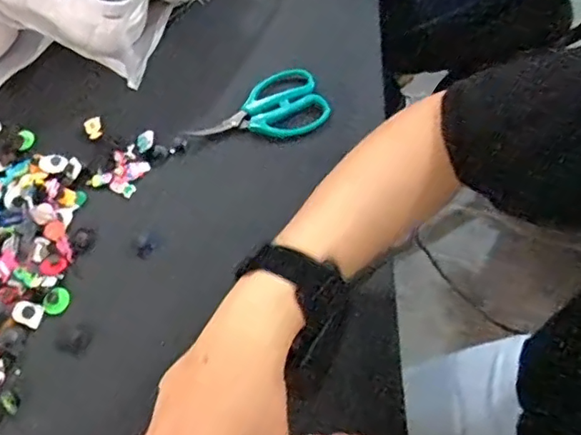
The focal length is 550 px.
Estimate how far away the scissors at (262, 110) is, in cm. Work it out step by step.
Opposite edges: (186, 139), (308, 71)
Real size parallel to the image plane ~ 15.2 cm
Size in the image = sqrt((308 - 186)**2 + (139 - 71)**2) = 140 px
Depth = focal length * real size / size in the image = 550 * 15.2 / 140 = 59.7 cm
